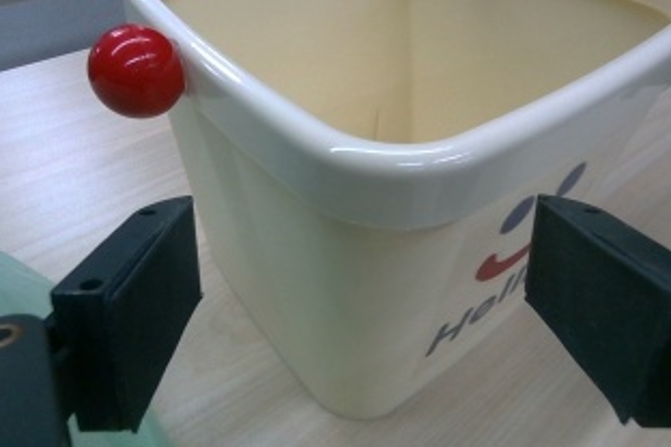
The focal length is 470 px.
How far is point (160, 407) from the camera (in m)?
0.20
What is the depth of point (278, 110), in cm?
8.9
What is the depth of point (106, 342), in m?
0.07
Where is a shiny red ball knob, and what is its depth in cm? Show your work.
Location: (134, 71)
Edge pixels: (114, 29), (157, 115)
Size in the image = sqrt((157 - 114)^2 + (115 - 29)^2) = 96 px
Real size ≈ 2.6 cm
Distance from the camera = focal length * real size / size in the image = 470 * 2.6 / 96 = 12.7 cm
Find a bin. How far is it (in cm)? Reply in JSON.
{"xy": [429, 71], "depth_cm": 24.2}
